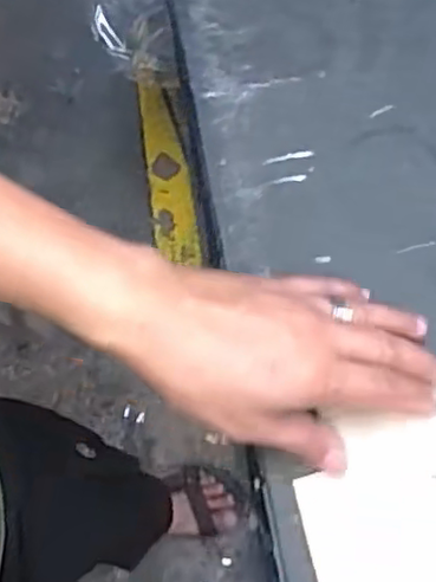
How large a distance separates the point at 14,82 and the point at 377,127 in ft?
4.454

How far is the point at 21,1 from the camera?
1.741 m

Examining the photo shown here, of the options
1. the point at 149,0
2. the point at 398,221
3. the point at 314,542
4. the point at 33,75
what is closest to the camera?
the point at 314,542

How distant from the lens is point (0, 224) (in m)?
0.352

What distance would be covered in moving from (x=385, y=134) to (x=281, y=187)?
8.7 cm

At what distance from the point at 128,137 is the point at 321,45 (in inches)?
40.46

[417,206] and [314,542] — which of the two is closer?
[314,542]

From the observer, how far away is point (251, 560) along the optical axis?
1.250 metres

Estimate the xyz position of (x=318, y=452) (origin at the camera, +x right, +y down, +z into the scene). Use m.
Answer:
(0.054, 0.083, 0.412)

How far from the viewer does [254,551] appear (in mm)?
1245

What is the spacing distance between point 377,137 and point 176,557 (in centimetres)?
92.7

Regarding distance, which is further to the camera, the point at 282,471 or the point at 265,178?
the point at 265,178

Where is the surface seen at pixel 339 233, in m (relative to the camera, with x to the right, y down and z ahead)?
(0.080, -0.038, 0.485)

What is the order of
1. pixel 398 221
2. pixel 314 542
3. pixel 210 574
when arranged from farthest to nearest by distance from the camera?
pixel 210 574 → pixel 398 221 → pixel 314 542

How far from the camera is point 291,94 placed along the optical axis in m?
0.521

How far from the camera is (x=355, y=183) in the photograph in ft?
1.642

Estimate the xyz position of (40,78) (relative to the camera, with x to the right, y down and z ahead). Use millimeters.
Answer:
(-401, -479, 1643)

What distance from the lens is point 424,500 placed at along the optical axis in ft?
1.388

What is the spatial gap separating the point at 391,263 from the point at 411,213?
4.0 centimetres

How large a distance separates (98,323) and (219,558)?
3.226 feet

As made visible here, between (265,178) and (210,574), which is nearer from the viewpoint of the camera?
(265,178)

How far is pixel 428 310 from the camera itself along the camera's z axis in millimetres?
463

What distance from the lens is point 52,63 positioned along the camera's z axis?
162.2cm
